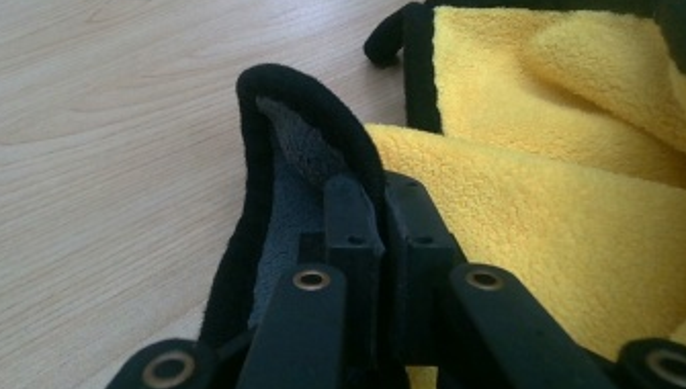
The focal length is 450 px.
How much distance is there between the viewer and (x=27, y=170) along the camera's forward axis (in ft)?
0.523

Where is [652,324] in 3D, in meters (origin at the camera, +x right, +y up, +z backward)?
(0.069, -0.029, -0.102)

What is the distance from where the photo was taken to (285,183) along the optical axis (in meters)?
0.135

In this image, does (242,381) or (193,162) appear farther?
(193,162)

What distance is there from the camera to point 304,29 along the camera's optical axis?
0.205 meters

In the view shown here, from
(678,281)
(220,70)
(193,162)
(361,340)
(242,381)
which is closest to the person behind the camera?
(242,381)

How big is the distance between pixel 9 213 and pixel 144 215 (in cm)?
4.8

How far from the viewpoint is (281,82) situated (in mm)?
107

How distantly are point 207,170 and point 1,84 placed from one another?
0.105 meters

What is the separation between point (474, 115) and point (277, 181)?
2.66 inches

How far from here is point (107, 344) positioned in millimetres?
130

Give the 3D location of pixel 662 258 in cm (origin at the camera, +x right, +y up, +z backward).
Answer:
(7.3, -1.5, -10.4)

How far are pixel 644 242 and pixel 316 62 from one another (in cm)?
13.9

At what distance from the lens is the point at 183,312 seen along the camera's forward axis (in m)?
0.136

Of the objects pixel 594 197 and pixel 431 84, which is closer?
pixel 594 197

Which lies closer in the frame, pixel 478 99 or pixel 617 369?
pixel 617 369

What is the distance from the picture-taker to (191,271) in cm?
14.3

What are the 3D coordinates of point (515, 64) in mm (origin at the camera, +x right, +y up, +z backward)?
(58, 44, -153)

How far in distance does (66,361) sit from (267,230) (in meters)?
0.070

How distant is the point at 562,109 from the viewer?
0.471ft

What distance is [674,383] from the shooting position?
0.055 meters

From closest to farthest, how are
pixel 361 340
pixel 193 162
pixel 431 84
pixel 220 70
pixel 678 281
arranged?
pixel 361 340, pixel 678 281, pixel 431 84, pixel 193 162, pixel 220 70

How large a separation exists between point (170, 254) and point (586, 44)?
15.2 cm
